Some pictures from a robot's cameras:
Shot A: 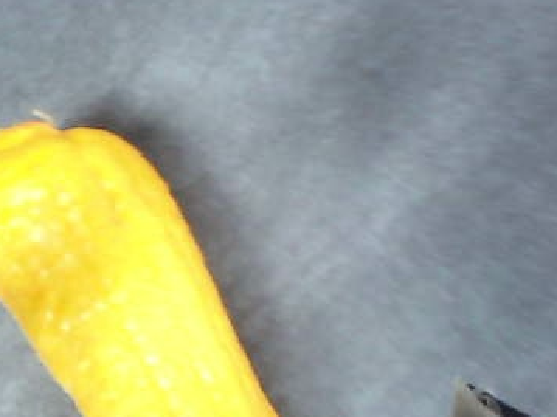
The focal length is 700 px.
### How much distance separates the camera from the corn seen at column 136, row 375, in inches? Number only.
5.5

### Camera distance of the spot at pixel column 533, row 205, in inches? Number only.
7.7

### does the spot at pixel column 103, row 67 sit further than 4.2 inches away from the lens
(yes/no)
Yes

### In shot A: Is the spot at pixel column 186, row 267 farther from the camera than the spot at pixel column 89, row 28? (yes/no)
No

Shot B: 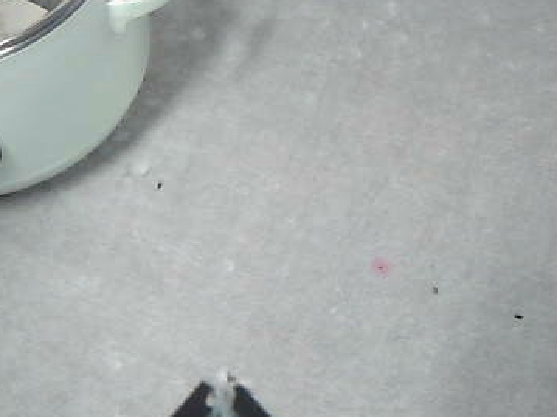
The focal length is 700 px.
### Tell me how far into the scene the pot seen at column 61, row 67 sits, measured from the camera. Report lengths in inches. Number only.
15.2

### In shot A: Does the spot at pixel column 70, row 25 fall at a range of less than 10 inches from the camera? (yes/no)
Yes

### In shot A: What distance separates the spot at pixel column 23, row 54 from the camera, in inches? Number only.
6.6

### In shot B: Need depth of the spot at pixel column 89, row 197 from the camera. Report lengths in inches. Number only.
18.5

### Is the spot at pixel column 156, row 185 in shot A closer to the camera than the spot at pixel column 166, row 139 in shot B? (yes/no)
Yes

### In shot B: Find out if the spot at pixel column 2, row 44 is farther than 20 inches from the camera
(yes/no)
No

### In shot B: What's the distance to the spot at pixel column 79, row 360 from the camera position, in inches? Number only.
16.4

